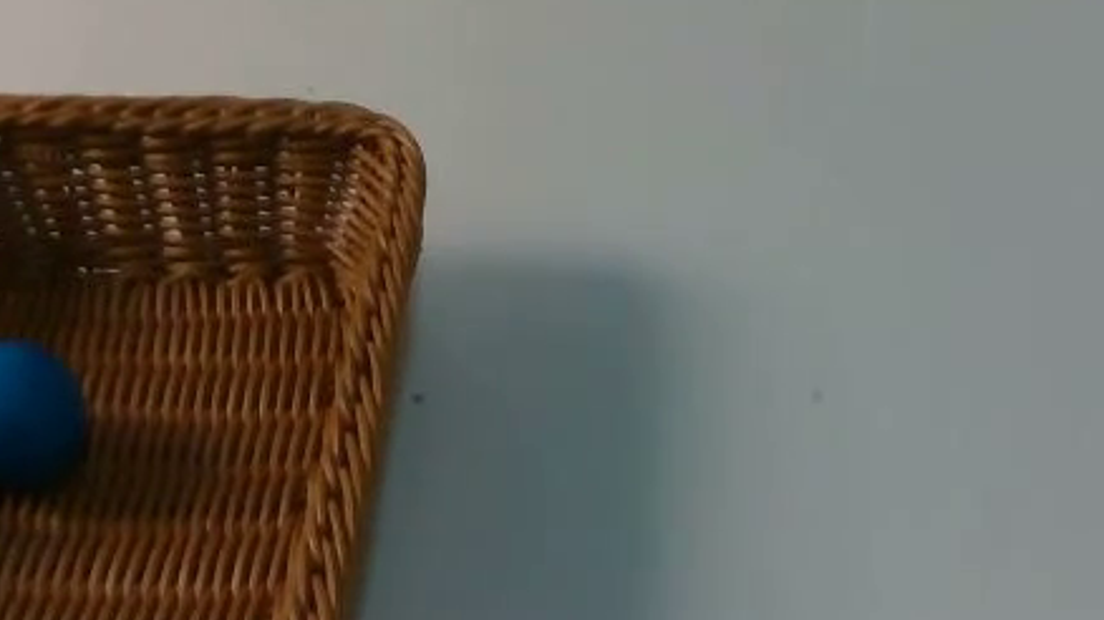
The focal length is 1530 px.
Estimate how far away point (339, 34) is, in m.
0.681
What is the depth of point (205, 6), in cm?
69.9
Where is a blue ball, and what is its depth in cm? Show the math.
Pixel: (13, 422)
Edge pixels: (12, 341), (12, 487)
Size in the image = 487 - 341 = 146 px
Physical size ≈ 4.5 cm
Depth = focal length × physical size / size in the image = 1530 × 4.5 / 146 = 47.2 cm
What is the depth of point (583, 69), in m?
0.660
